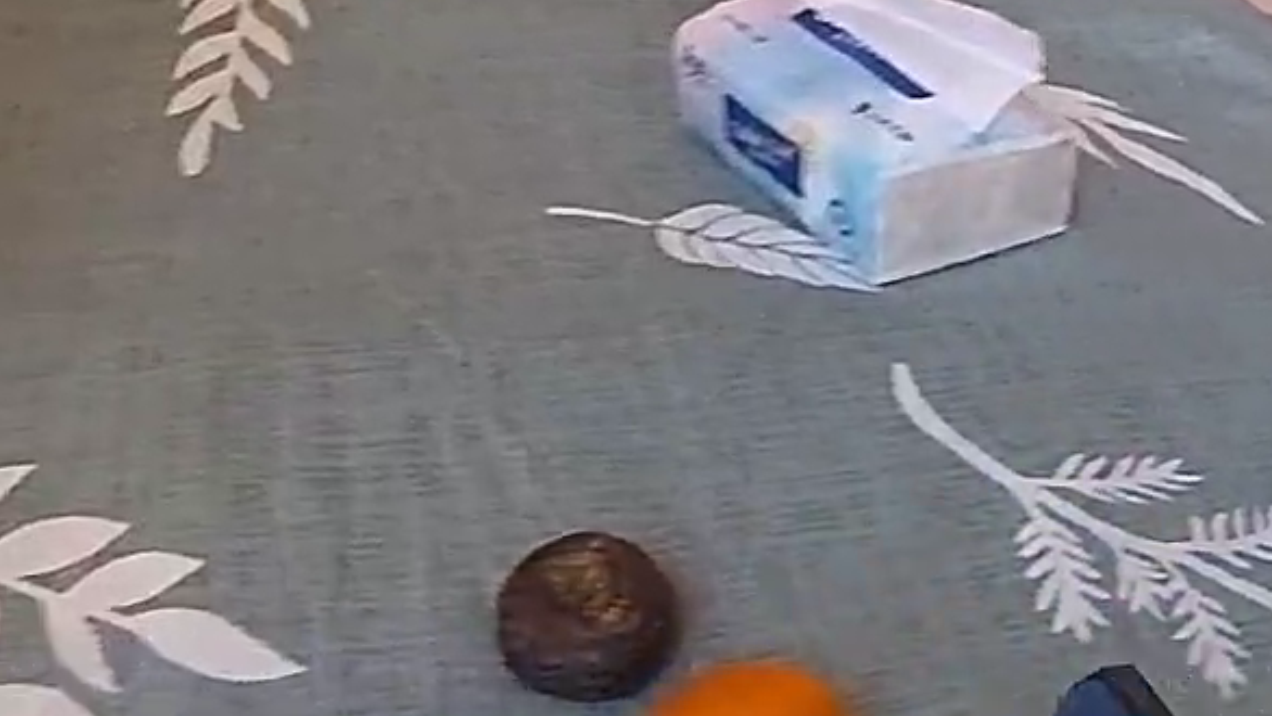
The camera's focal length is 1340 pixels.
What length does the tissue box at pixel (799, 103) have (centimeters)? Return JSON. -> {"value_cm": 14.6}
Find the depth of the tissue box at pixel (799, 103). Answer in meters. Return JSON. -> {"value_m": 0.431}
